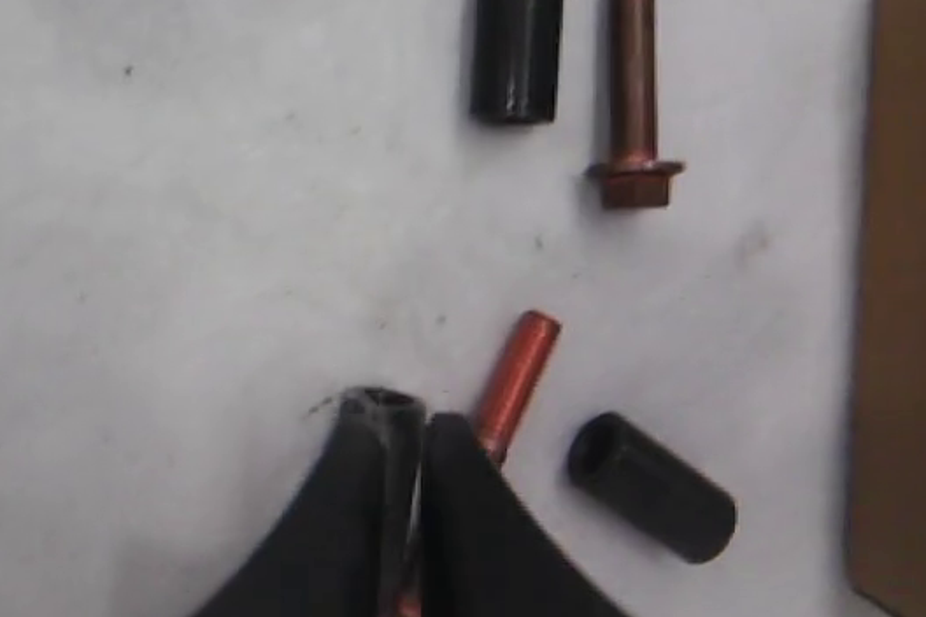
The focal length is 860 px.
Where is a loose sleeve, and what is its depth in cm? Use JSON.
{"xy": [651, 488], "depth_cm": 19.3}
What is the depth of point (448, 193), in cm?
18.9
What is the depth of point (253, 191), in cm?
17.8
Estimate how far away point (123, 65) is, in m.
0.169
